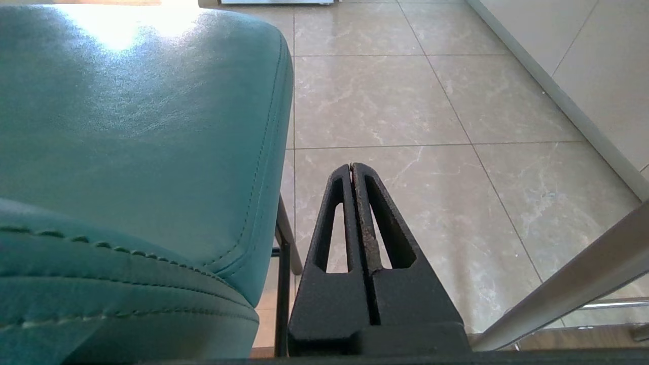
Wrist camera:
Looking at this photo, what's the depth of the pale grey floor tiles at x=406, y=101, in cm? The pale grey floor tiles at x=406, y=101 sits about 130.8 cm away.
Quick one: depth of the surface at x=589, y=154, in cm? 111.4 cm, roughly.
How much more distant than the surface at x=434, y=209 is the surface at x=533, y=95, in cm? 37.5 cm more distance.
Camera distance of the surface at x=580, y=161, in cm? Estimated at 109.3 cm.
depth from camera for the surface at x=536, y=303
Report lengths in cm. Depth: 47.2 cm.
